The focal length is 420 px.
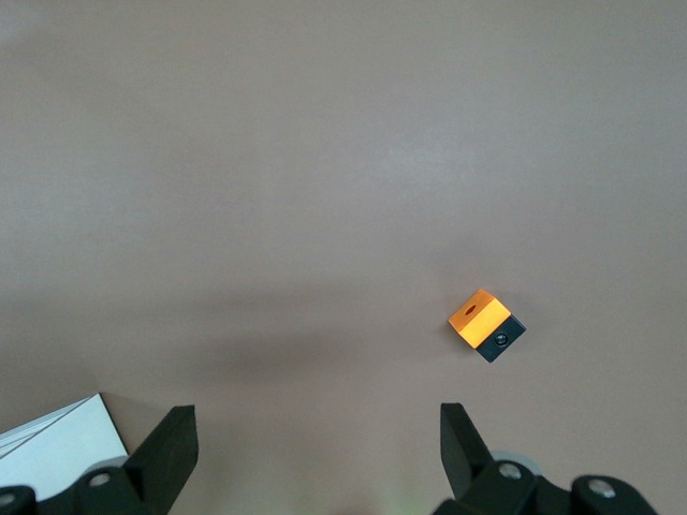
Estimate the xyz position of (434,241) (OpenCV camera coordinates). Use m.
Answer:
(0.135, -0.027, 0.639)

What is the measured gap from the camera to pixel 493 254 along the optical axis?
638 millimetres

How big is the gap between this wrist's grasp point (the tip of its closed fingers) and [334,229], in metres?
0.49

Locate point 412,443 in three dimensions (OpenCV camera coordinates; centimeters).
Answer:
(10.9, 30.2, 67.6)

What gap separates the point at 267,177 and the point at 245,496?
1.746 ft

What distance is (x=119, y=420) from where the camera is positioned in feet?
2.26

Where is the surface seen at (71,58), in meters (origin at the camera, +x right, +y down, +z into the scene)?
(-0.420, -0.307, 0.629)

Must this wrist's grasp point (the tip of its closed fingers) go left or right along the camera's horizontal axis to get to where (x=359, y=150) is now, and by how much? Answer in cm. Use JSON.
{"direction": "right", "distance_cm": 3.1}

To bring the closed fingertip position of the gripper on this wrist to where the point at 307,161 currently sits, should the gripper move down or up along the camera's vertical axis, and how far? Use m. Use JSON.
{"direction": "up", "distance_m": 0.209}

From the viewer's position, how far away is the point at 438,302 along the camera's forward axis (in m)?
0.65

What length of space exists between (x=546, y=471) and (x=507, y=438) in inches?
3.47

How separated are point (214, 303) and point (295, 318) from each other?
13.2 centimetres

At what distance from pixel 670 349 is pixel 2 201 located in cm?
108.1

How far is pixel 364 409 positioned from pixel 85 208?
21.62 inches

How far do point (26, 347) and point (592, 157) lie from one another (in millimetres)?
948

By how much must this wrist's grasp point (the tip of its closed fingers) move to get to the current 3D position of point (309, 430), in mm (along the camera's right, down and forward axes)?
(-49, 222, 516)

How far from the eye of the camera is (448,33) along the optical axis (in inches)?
23.83

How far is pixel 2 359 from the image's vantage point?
2.247 feet

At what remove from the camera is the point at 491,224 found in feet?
2.08

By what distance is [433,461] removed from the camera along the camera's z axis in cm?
67.9

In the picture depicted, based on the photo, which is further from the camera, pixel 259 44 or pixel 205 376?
pixel 205 376

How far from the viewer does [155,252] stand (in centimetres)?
65.6

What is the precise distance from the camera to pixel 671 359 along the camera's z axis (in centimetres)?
64.5
